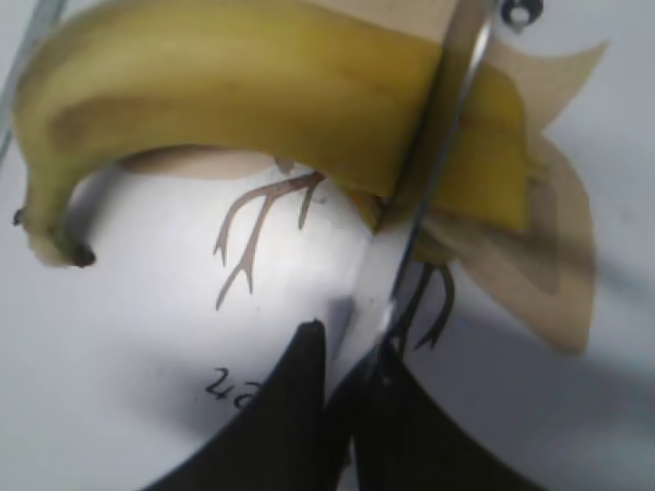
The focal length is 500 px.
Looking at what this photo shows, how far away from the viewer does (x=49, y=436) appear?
0.151m

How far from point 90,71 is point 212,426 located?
0.101 m

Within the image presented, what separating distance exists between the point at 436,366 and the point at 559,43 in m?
0.096

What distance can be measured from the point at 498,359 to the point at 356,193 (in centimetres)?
6.1

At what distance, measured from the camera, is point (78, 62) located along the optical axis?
0.106 m

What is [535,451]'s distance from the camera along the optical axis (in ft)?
0.464

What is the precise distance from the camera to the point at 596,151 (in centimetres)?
13.9

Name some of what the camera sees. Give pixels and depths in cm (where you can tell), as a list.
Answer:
- blade (442, 153)
- banana (236, 92): 10.8 cm

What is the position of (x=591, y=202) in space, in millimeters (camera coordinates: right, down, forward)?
(72, -8, 139)

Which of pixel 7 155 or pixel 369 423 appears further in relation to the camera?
pixel 7 155

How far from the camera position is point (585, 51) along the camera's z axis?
0.455 feet

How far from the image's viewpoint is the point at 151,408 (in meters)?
0.149

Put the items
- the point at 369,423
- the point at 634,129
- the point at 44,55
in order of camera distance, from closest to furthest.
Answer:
the point at 369,423
the point at 44,55
the point at 634,129

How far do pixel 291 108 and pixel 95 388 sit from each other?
104 millimetres

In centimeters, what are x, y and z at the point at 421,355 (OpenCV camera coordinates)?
(2.6, 3.5, 14.3)

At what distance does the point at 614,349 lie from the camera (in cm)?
13.9

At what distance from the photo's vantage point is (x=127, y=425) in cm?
14.9

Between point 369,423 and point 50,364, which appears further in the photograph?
point 50,364
